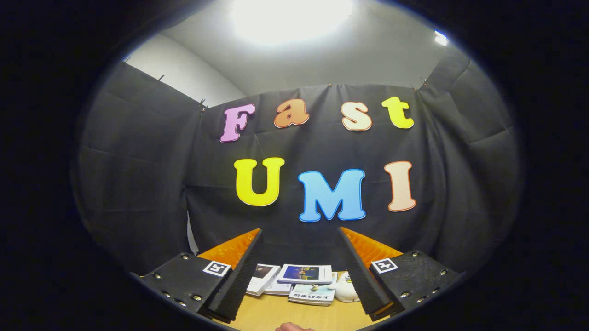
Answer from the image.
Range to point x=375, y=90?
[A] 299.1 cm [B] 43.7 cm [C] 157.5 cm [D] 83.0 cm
D

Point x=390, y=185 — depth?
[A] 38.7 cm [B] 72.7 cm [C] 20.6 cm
B

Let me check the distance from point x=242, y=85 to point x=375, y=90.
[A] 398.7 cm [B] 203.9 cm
B

